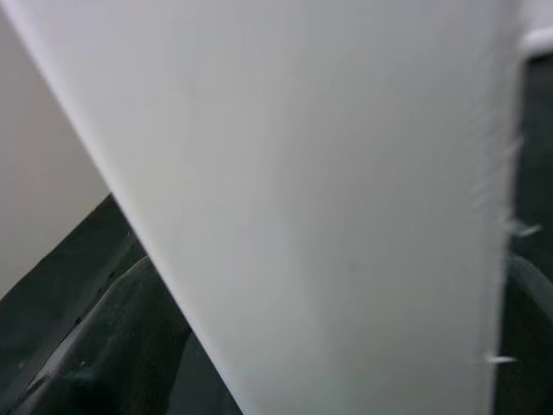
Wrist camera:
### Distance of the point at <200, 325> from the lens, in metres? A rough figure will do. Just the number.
0.06

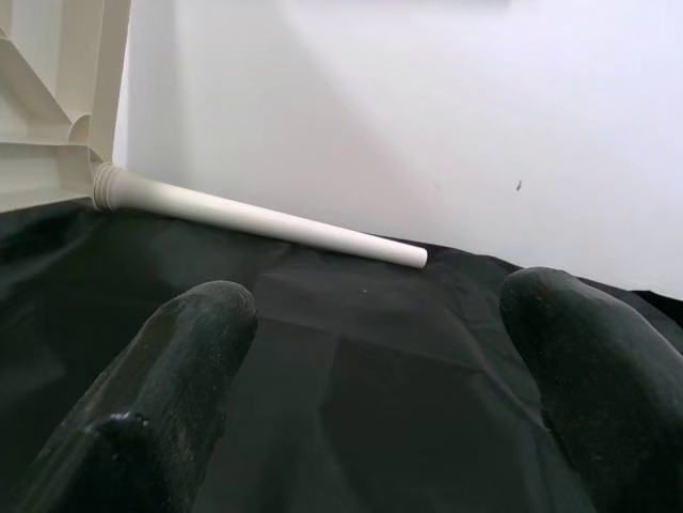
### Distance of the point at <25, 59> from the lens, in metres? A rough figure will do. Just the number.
0.32

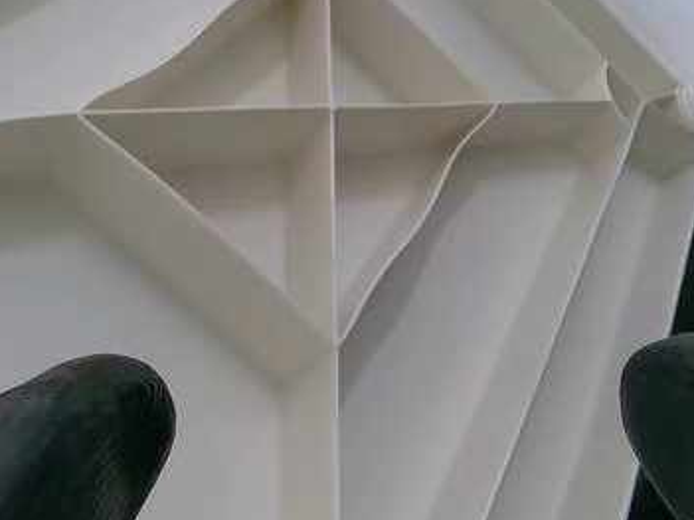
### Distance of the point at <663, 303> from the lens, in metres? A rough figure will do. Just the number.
0.33

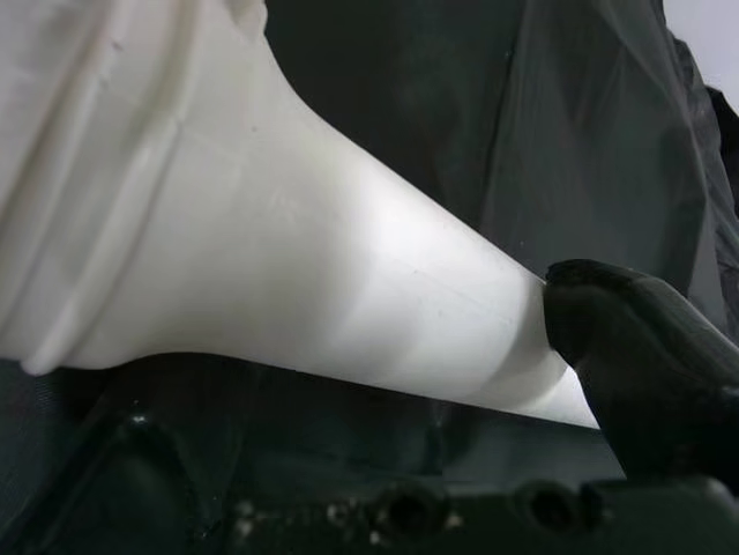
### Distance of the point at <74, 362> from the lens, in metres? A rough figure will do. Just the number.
0.06

